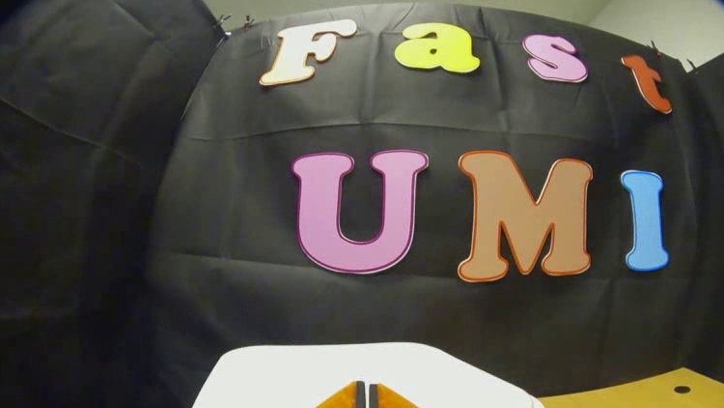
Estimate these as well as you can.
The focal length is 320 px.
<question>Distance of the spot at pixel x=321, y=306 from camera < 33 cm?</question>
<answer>no</answer>
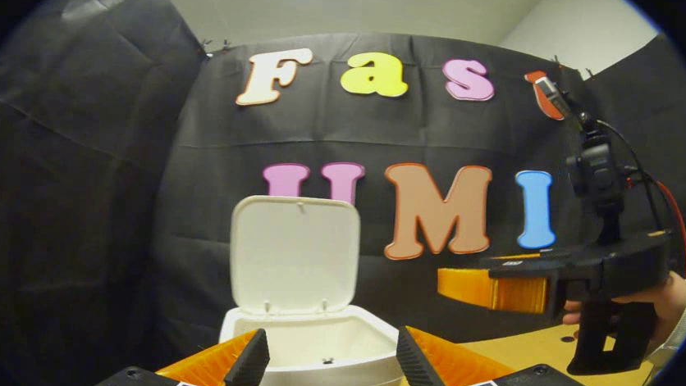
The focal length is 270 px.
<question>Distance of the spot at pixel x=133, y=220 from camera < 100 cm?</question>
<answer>yes</answer>
